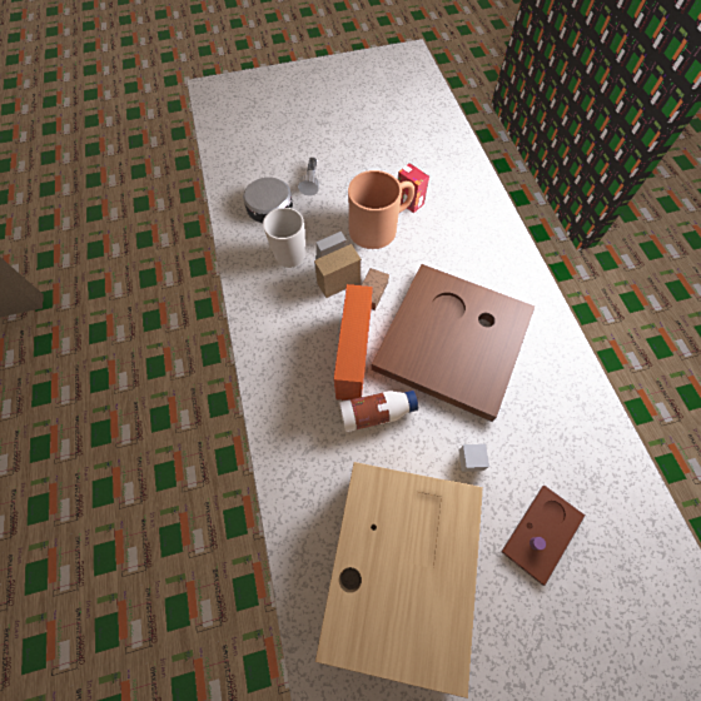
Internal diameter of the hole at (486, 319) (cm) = 3 cm
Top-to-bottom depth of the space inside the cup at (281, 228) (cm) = 8 cm
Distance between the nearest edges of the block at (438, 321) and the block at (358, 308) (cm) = 1 cm
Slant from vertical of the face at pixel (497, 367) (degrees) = 90 degrees
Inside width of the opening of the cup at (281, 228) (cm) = 6 cm
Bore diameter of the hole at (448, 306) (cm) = 5 cm
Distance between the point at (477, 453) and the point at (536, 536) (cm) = 12 cm
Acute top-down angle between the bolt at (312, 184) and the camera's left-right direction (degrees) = 85 degrees
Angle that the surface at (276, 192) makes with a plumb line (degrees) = 90 degrees
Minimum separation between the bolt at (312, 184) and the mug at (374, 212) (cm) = 8 cm
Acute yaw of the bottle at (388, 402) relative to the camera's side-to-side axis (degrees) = 13 degrees
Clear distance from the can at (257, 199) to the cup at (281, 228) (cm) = 5 cm
